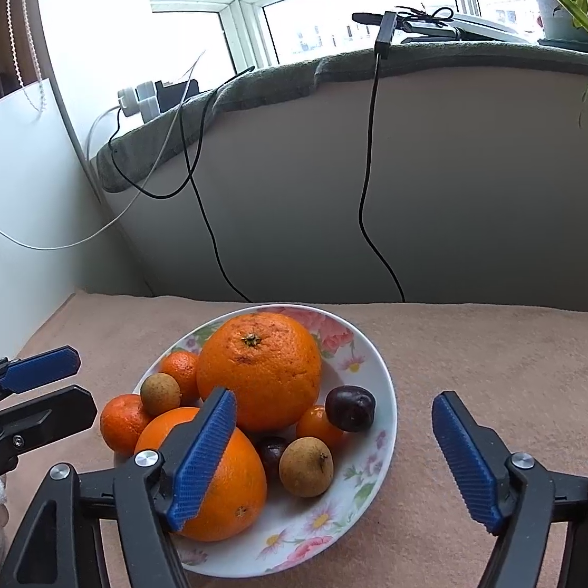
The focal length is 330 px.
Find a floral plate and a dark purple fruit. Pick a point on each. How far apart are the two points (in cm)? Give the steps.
Floral plate: at (292, 529), depth ≈ 12.5 cm
Dark purple fruit: at (351, 405), depth ≈ 14.9 cm
Gap across the image ≈ 6.3 cm
Depth gap = 14.9 − 12.5 = 2.4 cm
Distance = √(gap across the image² + depth gap²) = √(6.3² + 2.4²) = 6.7 cm
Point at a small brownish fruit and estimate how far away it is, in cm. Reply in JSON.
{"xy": [307, 460], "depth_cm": 13.7}
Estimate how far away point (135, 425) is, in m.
0.151
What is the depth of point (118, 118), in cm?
43.8
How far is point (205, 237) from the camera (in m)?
0.444
